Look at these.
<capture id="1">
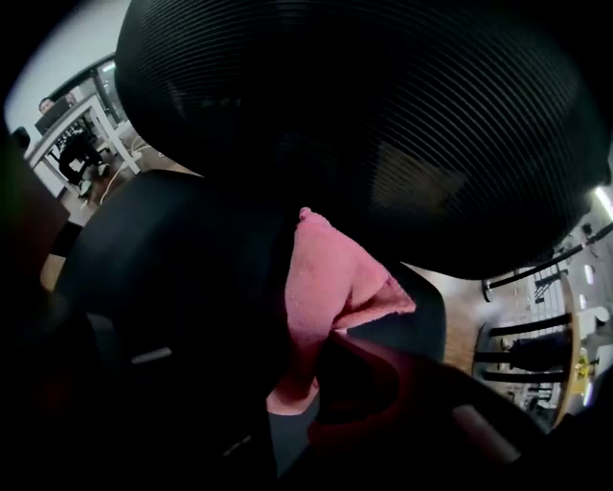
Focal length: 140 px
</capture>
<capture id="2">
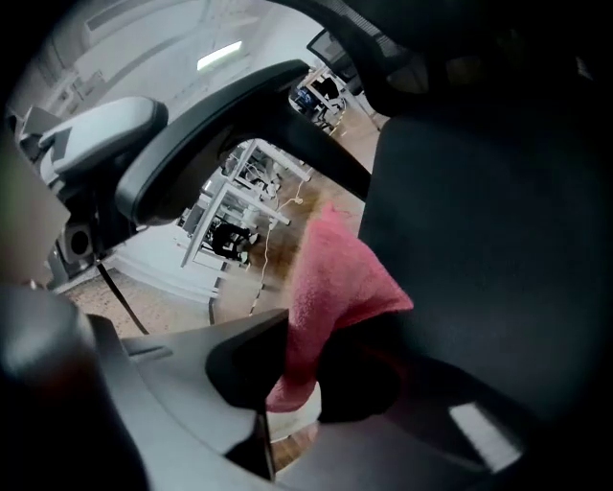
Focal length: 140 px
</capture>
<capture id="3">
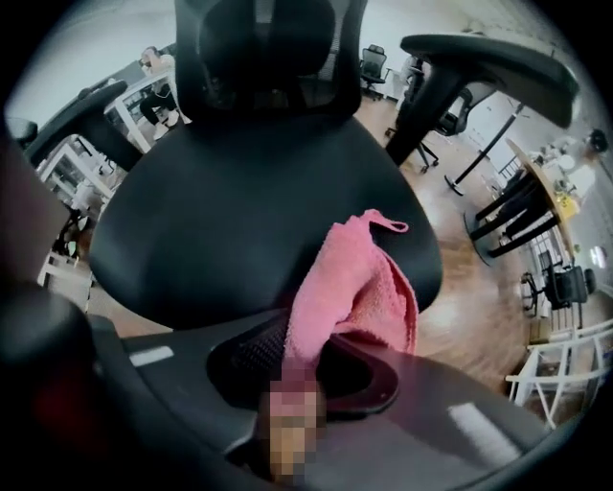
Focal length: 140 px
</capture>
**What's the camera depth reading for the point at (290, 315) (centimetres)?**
9.4 centimetres

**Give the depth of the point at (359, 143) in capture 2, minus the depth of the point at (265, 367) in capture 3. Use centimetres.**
105.6 centimetres

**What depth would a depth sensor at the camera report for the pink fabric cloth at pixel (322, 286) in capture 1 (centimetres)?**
8.8 centimetres

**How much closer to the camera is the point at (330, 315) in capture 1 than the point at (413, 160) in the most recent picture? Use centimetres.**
102.7 centimetres

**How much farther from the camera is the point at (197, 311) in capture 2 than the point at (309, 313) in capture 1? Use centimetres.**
225.8 centimetres

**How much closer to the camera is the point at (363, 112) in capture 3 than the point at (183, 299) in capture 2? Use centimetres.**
87.0 centimetres

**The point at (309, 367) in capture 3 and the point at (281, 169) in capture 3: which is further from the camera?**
The point at (281, 169) in capture 3

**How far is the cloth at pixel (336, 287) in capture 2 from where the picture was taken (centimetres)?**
8.5 centimetres

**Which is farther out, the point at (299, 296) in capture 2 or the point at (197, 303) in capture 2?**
The point at (197, 303) in capture 2

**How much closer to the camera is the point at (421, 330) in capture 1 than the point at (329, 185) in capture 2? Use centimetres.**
111.2 centimetres

